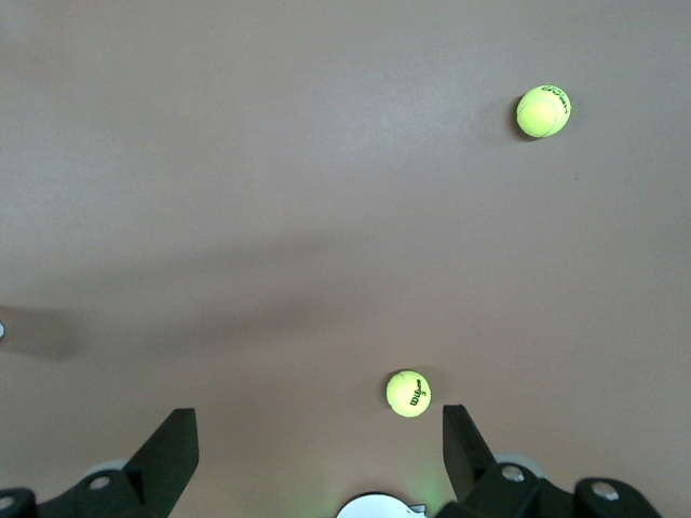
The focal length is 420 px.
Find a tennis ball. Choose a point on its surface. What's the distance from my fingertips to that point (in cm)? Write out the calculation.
Where the fingertips would meet: pixel (320, 412), depth ≈ 16.4 cm
Tennis ball: pixel (543, 112), depth ≈ 54.7 cm
Forward = object depth - fingertip depth = 54.7 - 16.4 = 38.3 cm
Right of the fingertips ≈ 26.9 cm
Down from the fingertips ≈ -25.5 cm
Distance = √(forward² + right² + down²) = √(38.3² + 26.9² + (-25.5)²) = 53.3 cm
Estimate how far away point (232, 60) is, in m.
0.582
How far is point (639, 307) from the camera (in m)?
0.661
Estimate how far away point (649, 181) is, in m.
0.619
